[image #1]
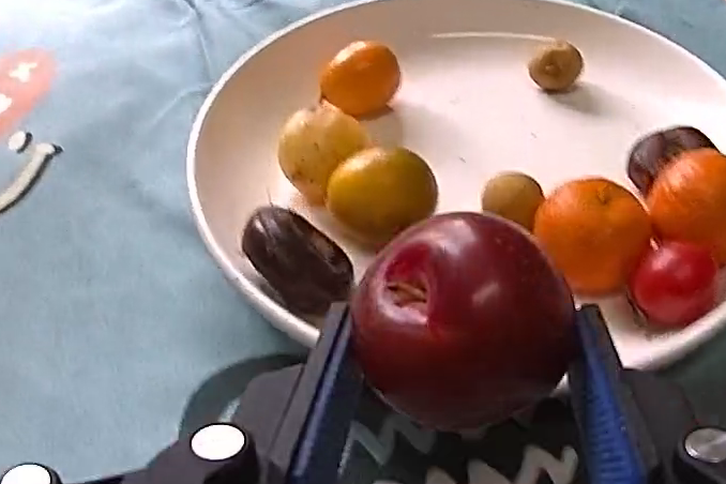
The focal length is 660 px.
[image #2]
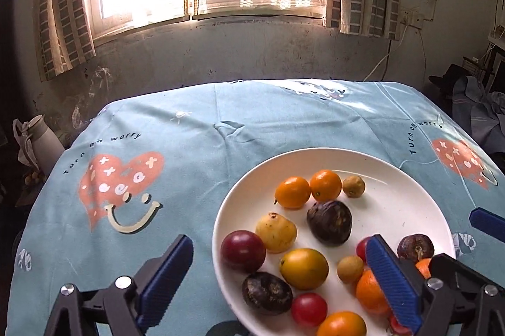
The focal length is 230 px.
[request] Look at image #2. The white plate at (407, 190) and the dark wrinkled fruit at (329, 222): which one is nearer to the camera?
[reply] The dark wrinkled fruit
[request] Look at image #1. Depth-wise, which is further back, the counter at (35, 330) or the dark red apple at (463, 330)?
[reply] The counter
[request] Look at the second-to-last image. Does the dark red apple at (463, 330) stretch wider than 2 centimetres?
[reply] Yep
